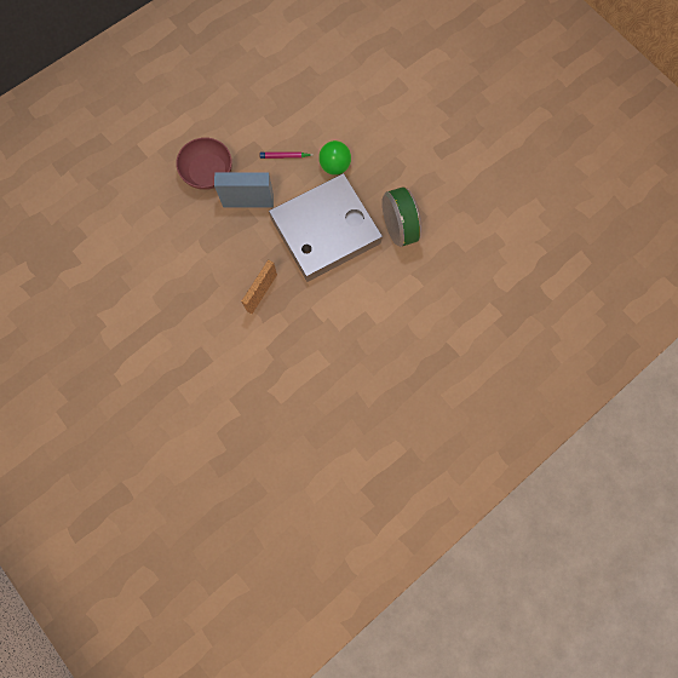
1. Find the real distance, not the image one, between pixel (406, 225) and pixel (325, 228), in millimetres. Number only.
128
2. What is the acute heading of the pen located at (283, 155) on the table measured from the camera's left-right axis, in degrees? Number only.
1
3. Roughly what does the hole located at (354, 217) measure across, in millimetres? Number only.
29
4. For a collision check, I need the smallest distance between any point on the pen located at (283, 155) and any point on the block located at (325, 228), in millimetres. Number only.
63
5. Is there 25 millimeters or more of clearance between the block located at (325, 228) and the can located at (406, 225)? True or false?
false
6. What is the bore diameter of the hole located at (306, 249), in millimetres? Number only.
16
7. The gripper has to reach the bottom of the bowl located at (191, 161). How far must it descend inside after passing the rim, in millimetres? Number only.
23
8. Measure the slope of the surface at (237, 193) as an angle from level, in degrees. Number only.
90
